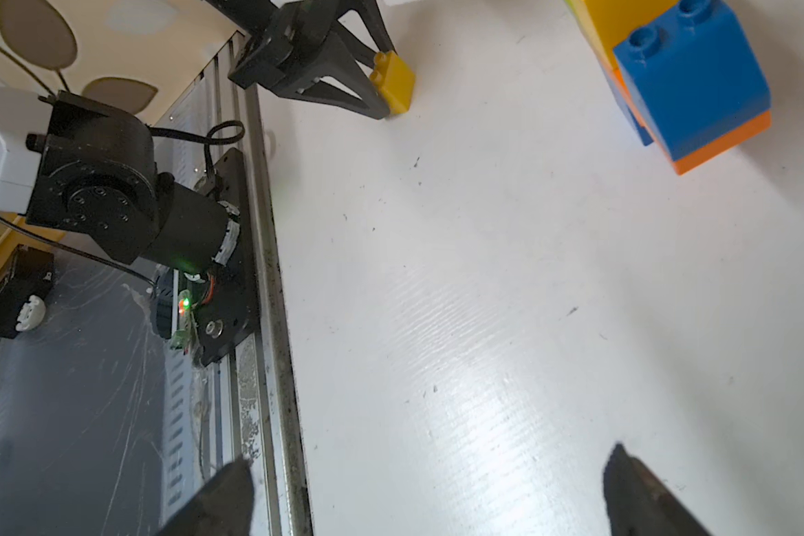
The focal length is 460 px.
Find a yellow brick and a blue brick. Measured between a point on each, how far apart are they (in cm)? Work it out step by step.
Yellow brick: pixel (395, 78), depth ≈ 32.6 cm
Blue brick: pixel (693, 75), depth ≈ 14.5 cm
Difference in the image plane ≈ 11.6 cm
Depth difference = 32.6 − 14.5 = 18.1 cm
Straight-line distance = √(difference in the image plane² + depth difference²) = √(11.6² + 18.1²) = 21.5 cm
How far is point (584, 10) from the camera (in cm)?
16.9
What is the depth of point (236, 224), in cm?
39.4
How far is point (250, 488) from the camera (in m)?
0.100
